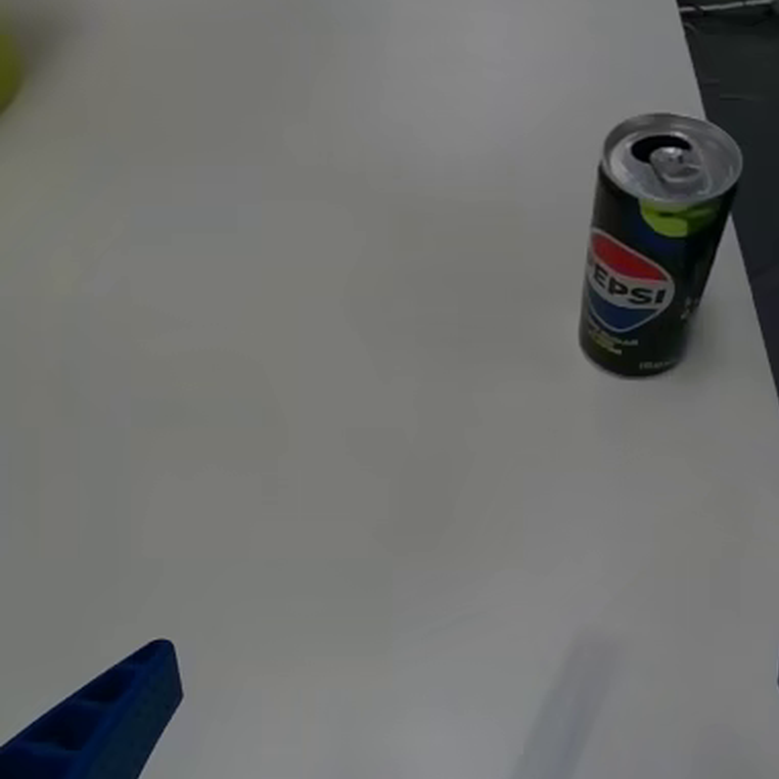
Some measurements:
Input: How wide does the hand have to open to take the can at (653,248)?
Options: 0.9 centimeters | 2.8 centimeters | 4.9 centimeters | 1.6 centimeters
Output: 4.9 centimeters
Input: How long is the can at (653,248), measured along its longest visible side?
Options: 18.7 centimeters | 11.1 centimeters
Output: 11.1 centimeters
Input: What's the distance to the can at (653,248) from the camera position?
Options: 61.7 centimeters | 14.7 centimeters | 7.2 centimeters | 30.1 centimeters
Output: 30.1 centimeters
